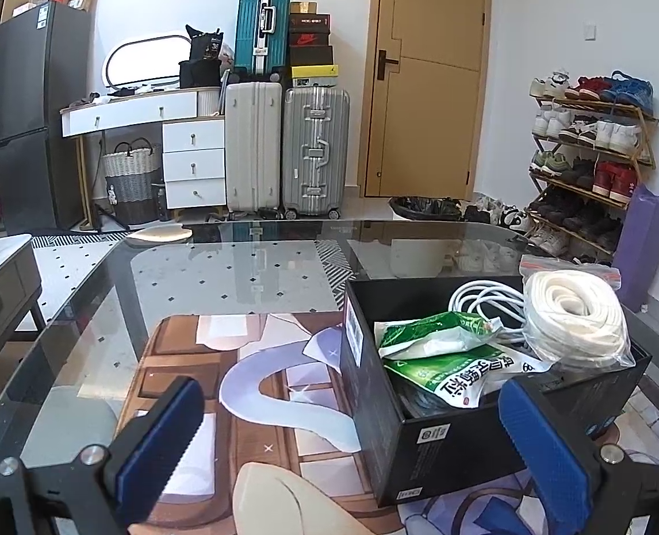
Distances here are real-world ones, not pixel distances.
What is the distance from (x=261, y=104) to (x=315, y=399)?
5.680 ft

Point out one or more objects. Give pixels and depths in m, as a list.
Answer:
- table [68,331]: 0.268 m
- mat [275,469]: 0.172 m
- box [476,428]: 0.129 m

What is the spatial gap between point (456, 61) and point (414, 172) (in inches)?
36.14

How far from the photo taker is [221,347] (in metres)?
0.269

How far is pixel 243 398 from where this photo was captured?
0.723ft

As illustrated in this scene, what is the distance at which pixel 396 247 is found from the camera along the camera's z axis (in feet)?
1.647

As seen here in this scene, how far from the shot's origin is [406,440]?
124 mm

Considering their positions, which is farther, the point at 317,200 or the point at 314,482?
the point at 317,200

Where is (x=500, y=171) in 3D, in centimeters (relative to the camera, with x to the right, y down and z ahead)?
(120.2, -69.3, 224.2)

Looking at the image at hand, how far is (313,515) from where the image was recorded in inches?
5.77

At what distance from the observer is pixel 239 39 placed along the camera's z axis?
1.514 metres

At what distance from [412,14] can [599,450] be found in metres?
2.635

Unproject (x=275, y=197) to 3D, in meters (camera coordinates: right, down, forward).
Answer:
(-0.295, -0.379, 1.892)

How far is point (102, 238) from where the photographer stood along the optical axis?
1666 millimetres

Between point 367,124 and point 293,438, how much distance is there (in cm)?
234.7

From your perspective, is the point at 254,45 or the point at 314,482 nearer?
the point at 314,482

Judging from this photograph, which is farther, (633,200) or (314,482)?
(633,200)

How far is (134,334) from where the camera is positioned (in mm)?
278
